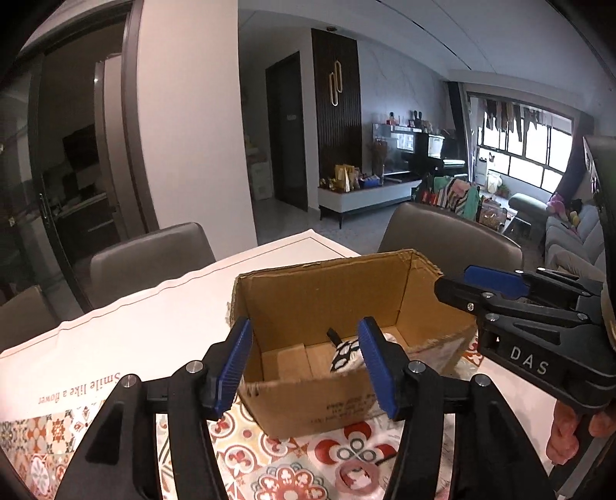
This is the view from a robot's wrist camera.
How far is the spot at pixel column 439, row 127 from where the picture was taken? (in feet)
Approximately 10.8 ft.
How much distance separates the camera from the spot at pixel column 164, row 270? (in feet)
Depth: 1.7 ft.
Is the spot at pixel column 340, row 197 or the spot at pixel column 377, row 453 the nearer one?
The spot at pixel column 377, row 453 is nearer the lens.
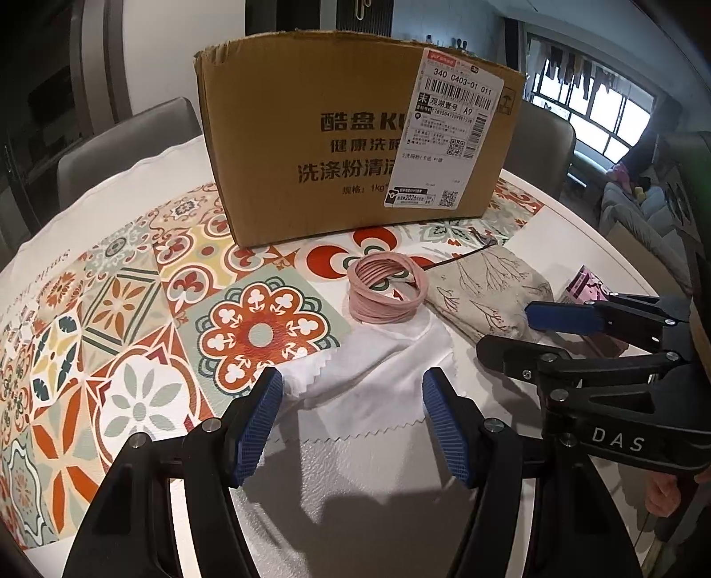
How far is the spot at pixel column 482, row 229 from where the picture was taken? (in feet)
Approximately 0.8 ft.
How much distance separates the camera from the spot at pixel column 517, row 170? (in feet)
Depth: 1.2 ft.
Is the spot at pixel column 423, row 124 or the spot at pixel column 330, row 407 the nearer one?
The spot at pixel column 330, row 407 is nearer the lens.
